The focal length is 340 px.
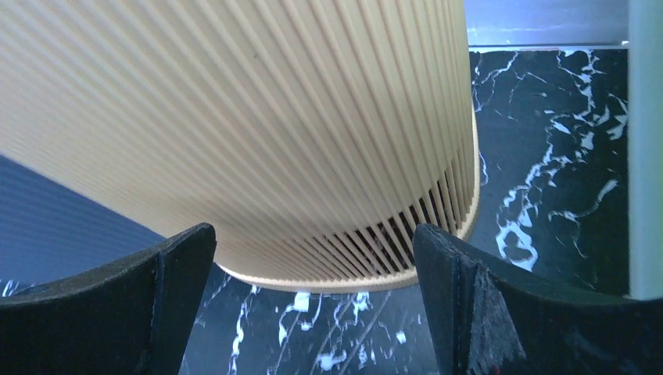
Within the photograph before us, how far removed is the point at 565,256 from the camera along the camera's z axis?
8.60 inches

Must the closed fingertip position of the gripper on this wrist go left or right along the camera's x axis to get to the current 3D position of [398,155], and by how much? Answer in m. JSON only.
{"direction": "right", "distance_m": 0.034}

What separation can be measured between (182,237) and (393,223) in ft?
0.324

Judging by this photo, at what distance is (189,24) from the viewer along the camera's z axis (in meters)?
0.082

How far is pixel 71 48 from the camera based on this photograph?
0.292ft

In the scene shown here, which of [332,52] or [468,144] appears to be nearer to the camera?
[332,52]

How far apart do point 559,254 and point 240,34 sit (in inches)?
9.20

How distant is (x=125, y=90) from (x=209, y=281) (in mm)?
235

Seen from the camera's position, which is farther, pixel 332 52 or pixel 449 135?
pixel 449 135

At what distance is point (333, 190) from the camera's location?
139 mm

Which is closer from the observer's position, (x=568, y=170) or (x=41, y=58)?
(x=41, y=58)

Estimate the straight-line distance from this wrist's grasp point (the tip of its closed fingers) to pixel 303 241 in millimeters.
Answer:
28

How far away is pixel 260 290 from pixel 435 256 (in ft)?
0.644

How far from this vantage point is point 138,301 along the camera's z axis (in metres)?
0.089

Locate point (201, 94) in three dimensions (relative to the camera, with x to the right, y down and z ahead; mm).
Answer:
(-38, -28, 99)

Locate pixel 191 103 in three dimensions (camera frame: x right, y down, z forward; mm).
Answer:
(-42, -26, 102)

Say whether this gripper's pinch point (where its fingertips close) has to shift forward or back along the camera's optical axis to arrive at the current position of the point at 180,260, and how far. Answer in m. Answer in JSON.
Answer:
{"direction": "back", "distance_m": 0.035}

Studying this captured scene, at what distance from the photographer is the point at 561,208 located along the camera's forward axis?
23.1 centimetres

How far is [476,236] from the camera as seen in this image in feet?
0.794

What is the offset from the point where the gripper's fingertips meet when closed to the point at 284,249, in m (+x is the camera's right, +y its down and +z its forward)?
(-0.018, 0.015, 0.037)

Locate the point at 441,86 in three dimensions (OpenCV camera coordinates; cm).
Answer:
(4.2, -4.0, 13.0)

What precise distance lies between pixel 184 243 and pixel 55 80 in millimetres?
62

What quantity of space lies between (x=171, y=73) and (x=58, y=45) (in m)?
0.029

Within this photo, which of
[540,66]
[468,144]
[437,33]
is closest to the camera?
[437,33]

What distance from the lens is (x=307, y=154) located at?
0.396 feet

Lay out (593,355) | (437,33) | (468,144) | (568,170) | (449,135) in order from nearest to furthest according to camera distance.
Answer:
(593,355) < (437,33) < (449,135) < (468,144) < (568,170)

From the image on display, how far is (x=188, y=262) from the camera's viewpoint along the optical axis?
4.72 inches
